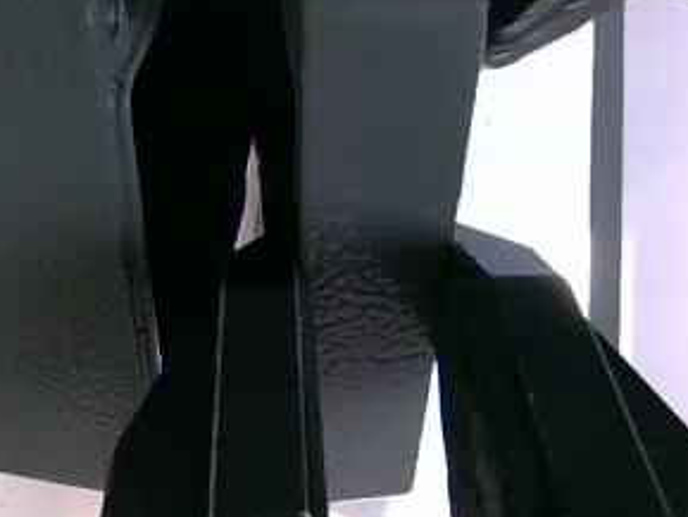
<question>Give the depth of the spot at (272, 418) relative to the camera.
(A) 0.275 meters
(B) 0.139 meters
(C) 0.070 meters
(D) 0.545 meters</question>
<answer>C</answer>
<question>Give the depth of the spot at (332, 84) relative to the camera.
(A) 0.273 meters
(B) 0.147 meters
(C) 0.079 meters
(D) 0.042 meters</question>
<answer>C</answer>
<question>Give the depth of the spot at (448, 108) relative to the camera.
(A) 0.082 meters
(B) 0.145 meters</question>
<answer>A</answer>
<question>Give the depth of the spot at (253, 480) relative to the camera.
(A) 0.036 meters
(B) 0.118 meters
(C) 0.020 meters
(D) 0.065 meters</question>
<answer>D</answer>
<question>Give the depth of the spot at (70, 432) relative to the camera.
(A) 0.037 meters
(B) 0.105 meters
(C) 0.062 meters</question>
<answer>B</answer>
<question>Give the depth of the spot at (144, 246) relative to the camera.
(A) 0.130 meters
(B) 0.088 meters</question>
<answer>B</answer>
